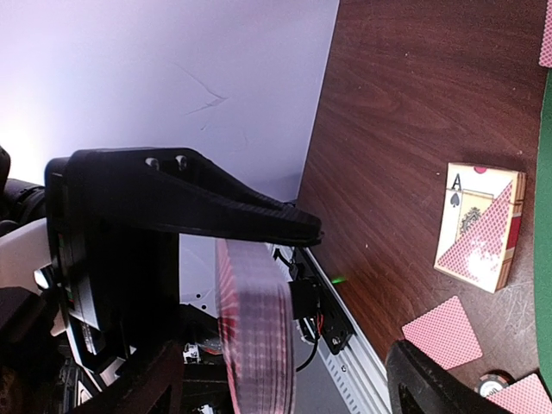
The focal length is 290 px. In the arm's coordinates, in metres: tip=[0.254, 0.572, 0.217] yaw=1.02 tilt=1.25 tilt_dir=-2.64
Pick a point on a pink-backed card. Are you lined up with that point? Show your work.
Pink-backed card: pixel (442, 332)
Where the gripper would land if lowered vertically: (285, 361)
Error right in the picture ~ -0.085 m (measured parallel to the ground, though from here the point appears right of the landing spot)
Error up in the picture ~ -0.060 m (measured parallel to the ground, though from here the point appears above the landing spot)
Picture right, in the arm's axes = (cos(yaw), sin(yaw)) = (cos(1.02), sin(1.02)) = (0.523, 0.852)
Picture up, in the arm's axes = (-sin(yaw), cos(yaw)) = (-0.852, 0.523)
Move = error right * picture right + error up * picture up = -0.085 * (0.523, 0.852) + (-0.060) * (-0.852, 0.523) = (0.007, -0.104) m
Target = tip + move = (0.254, 0.572) + (0.007, -0.104) = (0.261, 0.468) m
Length of the move = sqrt(0.007**2 + (-0.104)**2) = 0.104 m
Lined up (within 0.02 m)? 0.104 >= 0.02, so no
